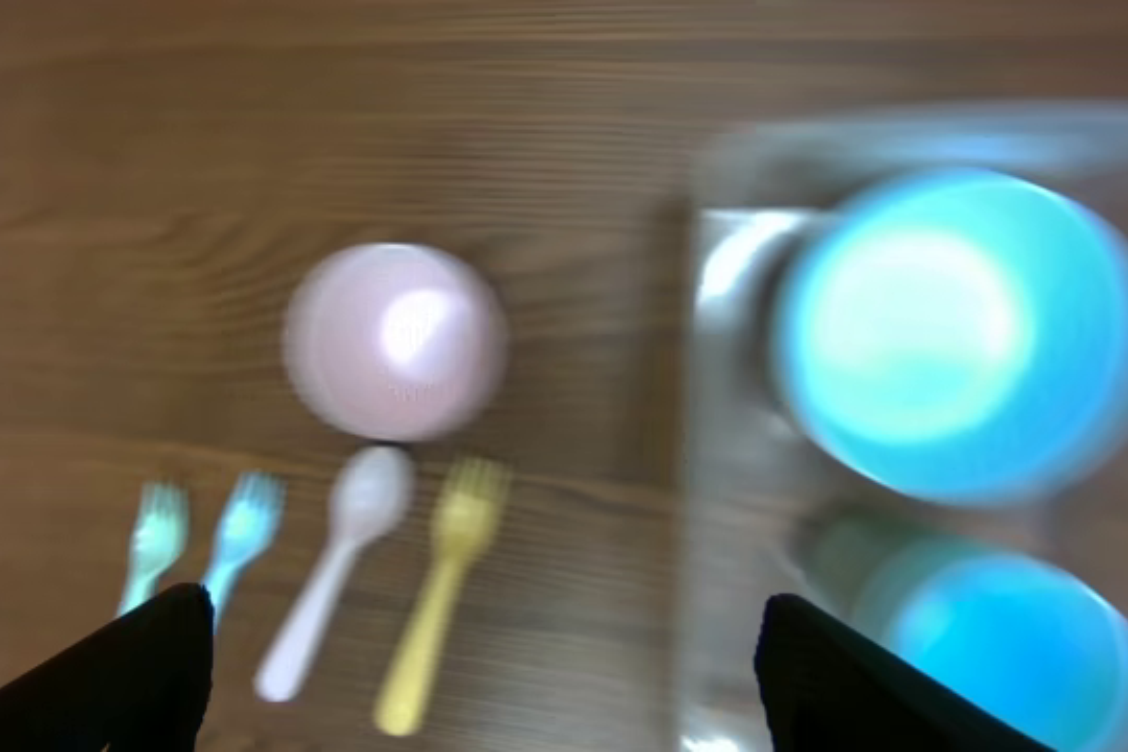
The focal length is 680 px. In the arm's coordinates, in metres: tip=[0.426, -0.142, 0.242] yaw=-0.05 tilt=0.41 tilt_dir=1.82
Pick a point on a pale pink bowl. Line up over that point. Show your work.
Pale pink bowl: at (393, 322)
Spot straight below the gripper: (551, 415)
Offset right in the picture ≈ -0.059 m
Offset up in the picture ≈ 0.044 m
Picture right, in the arm's axes = (cos(yaw), sin(yaw)) = (cos(-0.05), sin(-0.05)) = (0.999, -0.050)
Picture up, in the arm's axes = (-sin(yaw), cos(yaw)) = (0.050, 0.999)
Move = offset right × picture right + offset up × picture up = -0.059 × (0.999, -0.050) + 0.044 × (0.050, 0.999) = (-0.057, 0.047) m
Goal = tip + move = (0.426, -0.142) + (-0.057, 0.047) = (0.369, -0.095) m
Length of the move = √((-0.057)² + 0.047²) = 0.074 m
Lined up before moving (within 0.02 m)? 0.074 ≥ 0.02, so no
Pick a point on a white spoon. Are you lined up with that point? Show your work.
White spoon: at (374, 483)
Spot straight below the gripper: (551, 415)
Offset right in the picture ≈ -0.089 m
Offset up in the picture ≈ -0.037 m
Picture right, in the arm's axes = (cos(yaw), sin(yaw)) = (cos(-0.05), sin(-0.05)) = (0.999, -0.050)
Picture up, in the arm's axes = (-sin(yaw), cos(yaw)) = (0.050, 0.999)
Move = offset right × picture right + offset up × picture up = -0.089 × (0.999, -0.050) + (-0.037) × (0.050, 0.999) = (-0.091, -0.033) m
Goal = tip + move = (0.426, -0.142) + (-0.091, -0.033) = (0.335, -0.175) m
Length of the move = √((-0.091)² + (-0.033)²) = 0.097 m
Lined up (within 0.02 m)? 0.097 ≥ 0.02, so no
